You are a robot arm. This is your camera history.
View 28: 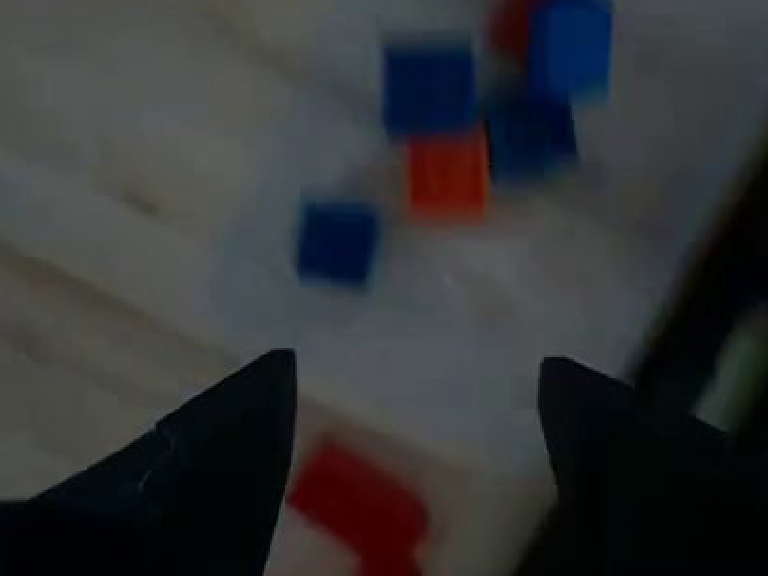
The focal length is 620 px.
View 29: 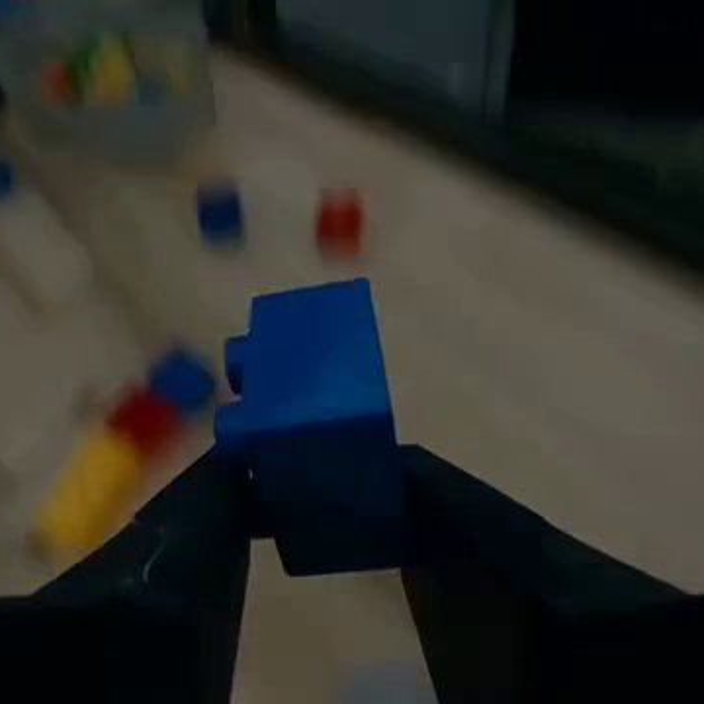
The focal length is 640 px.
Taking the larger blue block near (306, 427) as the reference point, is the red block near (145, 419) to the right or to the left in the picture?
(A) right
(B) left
B
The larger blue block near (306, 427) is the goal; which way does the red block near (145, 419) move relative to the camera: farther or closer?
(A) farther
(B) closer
B
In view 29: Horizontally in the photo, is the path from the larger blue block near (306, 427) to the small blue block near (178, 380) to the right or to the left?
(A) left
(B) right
A
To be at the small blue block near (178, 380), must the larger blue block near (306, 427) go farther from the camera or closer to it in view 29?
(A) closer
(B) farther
B
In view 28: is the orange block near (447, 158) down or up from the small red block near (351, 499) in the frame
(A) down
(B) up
B
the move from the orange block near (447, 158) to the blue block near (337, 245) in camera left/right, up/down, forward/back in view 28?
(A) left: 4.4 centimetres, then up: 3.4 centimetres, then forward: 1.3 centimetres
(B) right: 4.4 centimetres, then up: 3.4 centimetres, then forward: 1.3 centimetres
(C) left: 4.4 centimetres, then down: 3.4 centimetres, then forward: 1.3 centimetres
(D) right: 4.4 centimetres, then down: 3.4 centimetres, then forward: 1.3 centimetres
C
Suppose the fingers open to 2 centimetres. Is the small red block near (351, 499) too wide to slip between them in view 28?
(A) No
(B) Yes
B
